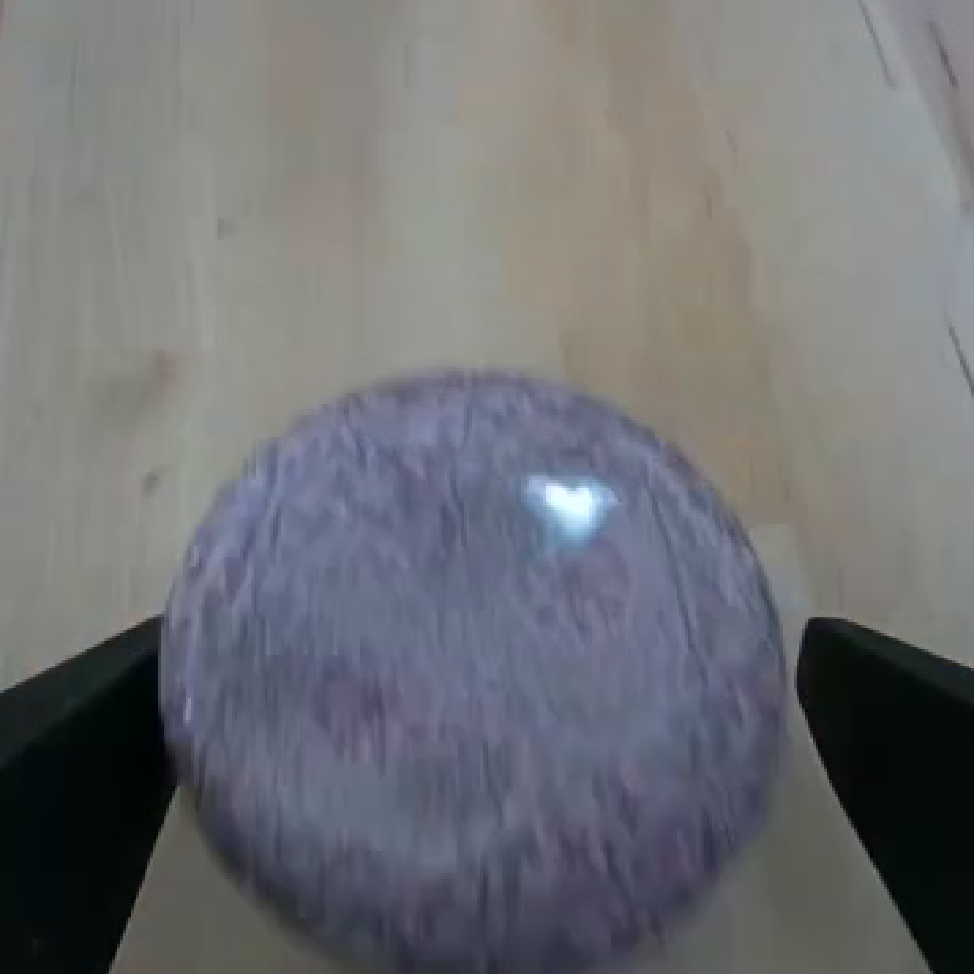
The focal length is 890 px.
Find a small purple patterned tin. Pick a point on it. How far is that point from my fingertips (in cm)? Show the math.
Where the fingertips would meet: pixel (503, 655), depth ≈ 11.0 cm
Small purple patterned tin: pixel (470, 680), depth ≈ 8.2 cm
Forward = object depth - fingertip depth = 8.2 - 11.0 = -2.8 cm
Right of the fingertips ≈ -0.6 cm
Down from the fingertips ≈ -0.2 cm
Total distance = √(forward² + right² + down²) = √((-2.8)² + (-0.6)² + (-0.2)²) = 2.9 cm
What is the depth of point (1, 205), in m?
0.17
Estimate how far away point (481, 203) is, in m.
0.18
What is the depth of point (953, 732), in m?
0.08
